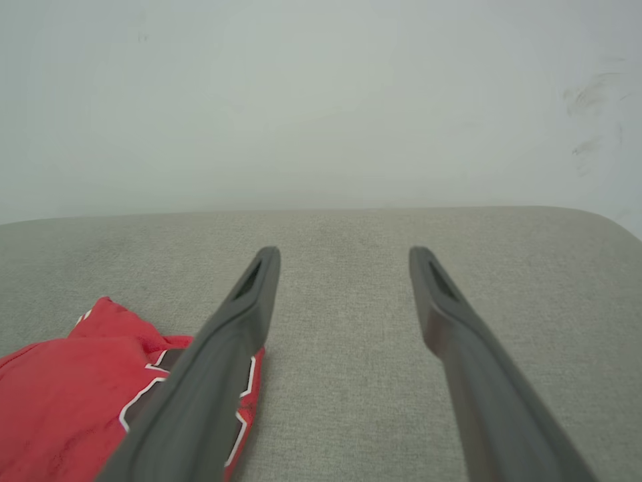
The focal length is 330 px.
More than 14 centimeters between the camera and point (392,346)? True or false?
True.
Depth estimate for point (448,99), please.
It's 53.3 centimeters away.
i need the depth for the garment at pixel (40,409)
Estimated at 22.9 centimeters.
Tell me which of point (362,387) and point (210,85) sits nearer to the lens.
Going with point (362,387).
